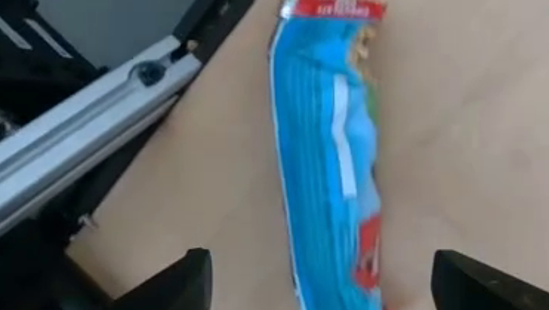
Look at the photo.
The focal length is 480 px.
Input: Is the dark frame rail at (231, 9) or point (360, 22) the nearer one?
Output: Point (360, 22) is closest.
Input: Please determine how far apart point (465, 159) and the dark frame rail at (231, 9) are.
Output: Roughly 107 mm in a straight line.
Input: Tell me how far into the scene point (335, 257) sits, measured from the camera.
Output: The depth is 166 mm.
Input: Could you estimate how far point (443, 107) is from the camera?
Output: It's 178 mm away.
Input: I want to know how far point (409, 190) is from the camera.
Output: About 183 mm from the camera.
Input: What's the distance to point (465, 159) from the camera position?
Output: Approximately 177 mm.
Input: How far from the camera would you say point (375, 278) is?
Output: 171 mm or so.
